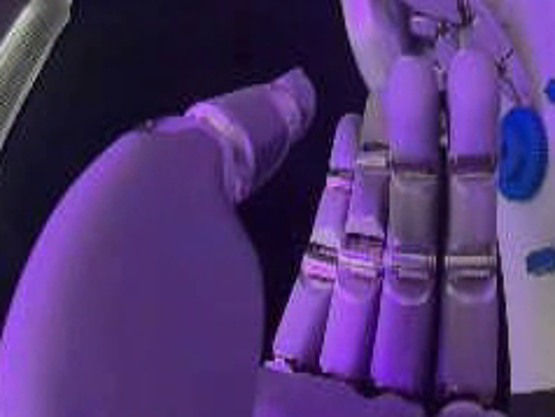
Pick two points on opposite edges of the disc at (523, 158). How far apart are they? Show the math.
Physical size ≈ 5.9 cm
Opposite edges: (523, 108), (523, 201)
Size in pixels = 201 − 108 = 93 px
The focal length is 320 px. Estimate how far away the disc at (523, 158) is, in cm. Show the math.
Distance = focal length × physical size / size in pixels = 320 × 5.9 / 93 = 20.3 cm
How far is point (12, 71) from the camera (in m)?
1.109
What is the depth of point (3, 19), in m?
1.067
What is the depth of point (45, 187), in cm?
94.9
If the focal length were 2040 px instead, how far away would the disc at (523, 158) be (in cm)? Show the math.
Distance = focal length × physical size / size in pixels = 2040 × 5.9 / 93 = 129.4 cm
